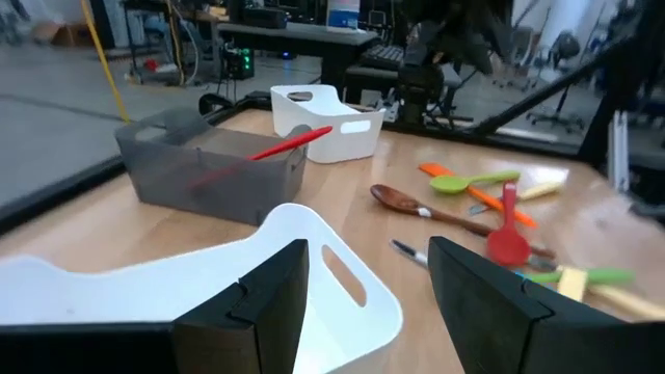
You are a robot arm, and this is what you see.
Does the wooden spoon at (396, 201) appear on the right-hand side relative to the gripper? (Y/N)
Y

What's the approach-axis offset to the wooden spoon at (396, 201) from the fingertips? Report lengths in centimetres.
30.5 centimetres

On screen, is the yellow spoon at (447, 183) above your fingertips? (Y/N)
Y

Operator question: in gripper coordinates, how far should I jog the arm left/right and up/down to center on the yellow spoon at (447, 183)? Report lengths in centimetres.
right: 15.0 centimetres and down: 10.0 centimetres

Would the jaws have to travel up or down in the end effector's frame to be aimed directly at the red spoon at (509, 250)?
down

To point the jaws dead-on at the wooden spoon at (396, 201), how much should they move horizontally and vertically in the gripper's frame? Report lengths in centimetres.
right: 6.7 centimetres and down: 10.5 centimetres

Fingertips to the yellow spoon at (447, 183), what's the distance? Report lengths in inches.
15.9 inches

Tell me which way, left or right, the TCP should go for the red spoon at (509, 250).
right

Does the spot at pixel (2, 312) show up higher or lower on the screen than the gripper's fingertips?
lower

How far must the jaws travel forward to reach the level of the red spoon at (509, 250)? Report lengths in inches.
8.3 inches

